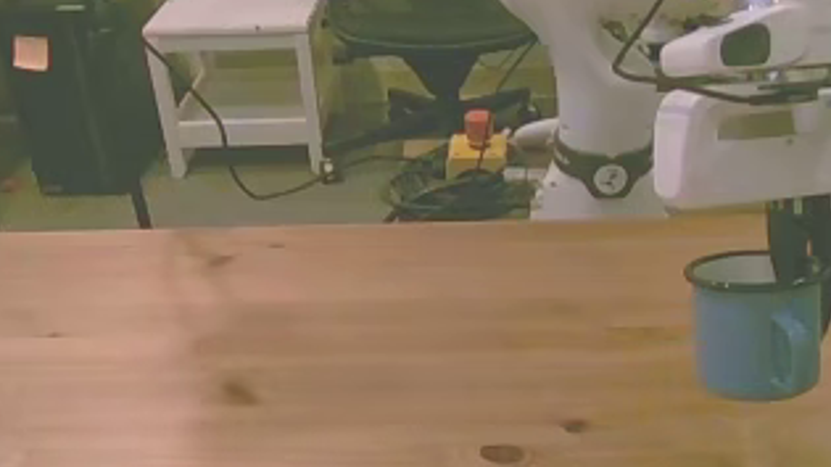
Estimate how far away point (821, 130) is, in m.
0.641
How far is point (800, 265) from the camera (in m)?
0.659
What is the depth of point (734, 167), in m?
0.631
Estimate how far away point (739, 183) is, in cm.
63.3
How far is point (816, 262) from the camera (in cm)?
66.7
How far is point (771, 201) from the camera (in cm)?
65.6
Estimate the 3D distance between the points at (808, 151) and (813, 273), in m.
0.078
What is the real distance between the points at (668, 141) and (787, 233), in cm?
10.0
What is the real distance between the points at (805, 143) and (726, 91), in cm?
6.8
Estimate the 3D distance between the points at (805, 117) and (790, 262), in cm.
9.1
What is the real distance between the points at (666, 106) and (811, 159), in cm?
9.7
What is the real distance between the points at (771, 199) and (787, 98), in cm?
6.4
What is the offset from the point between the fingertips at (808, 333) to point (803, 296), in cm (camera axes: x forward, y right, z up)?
-1.7, -0.9, 2.4
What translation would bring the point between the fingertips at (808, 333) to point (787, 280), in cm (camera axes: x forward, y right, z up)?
-1.0, -1.7, 3.5
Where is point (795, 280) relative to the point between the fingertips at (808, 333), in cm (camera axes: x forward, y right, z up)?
-2.0, -1.5, 3.4
